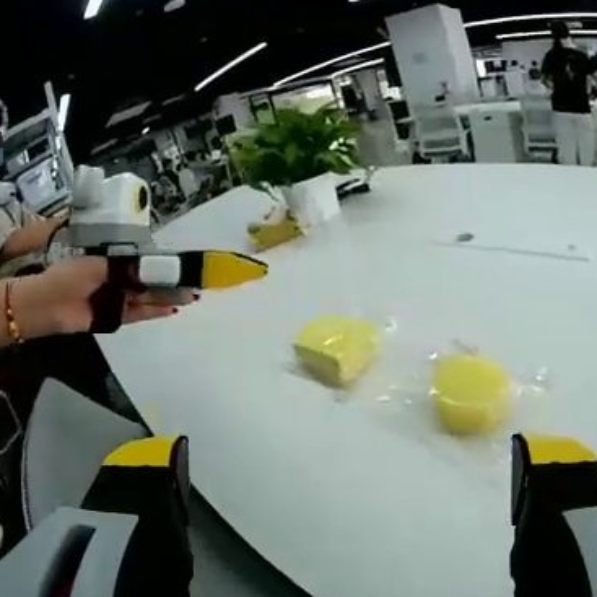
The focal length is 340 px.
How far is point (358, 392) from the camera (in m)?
0.38
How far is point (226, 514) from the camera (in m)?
0.27
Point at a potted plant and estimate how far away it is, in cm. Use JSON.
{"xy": [293, 155], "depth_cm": 75.2}
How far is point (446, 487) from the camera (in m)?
0.26
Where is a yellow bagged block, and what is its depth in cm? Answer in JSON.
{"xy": [337, 347], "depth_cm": 39.8}
